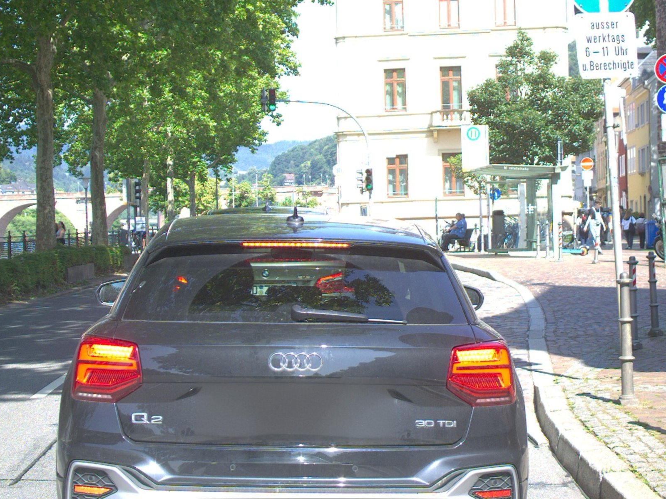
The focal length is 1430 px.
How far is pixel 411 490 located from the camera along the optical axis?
16.0ft

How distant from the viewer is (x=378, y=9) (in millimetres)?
68981

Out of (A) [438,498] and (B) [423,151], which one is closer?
(A) [438,498]

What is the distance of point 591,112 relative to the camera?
142 ft

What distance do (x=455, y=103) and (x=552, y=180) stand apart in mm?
29489

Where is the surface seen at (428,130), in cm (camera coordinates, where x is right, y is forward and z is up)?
(462, 6874, 569)

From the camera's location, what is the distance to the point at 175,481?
15.9 ft

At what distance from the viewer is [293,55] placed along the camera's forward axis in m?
48.8

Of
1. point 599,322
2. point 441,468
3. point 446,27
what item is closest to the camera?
point 441,468

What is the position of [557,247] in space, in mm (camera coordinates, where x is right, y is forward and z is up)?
(5239, 33303, 45)

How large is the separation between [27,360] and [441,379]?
11256 millimetres

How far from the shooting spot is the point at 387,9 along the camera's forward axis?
68947mm

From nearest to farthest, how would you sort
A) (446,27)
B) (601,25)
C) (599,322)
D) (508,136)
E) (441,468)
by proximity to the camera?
(441,468) → (601,25) → (599,322) → (508,136) → (446,27)

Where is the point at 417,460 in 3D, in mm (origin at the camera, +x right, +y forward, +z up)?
(296, 4999, -735)

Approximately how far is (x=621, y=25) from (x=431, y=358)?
21.9 ft

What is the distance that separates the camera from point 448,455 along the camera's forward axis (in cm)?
497

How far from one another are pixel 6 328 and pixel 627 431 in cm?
1374

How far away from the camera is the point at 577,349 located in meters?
14.5

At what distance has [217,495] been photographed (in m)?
4.89

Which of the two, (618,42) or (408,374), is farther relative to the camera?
(618,42)

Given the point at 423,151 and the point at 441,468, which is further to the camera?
the point at 423,151

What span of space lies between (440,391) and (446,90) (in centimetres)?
6429

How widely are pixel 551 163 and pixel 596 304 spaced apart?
23.7 meters
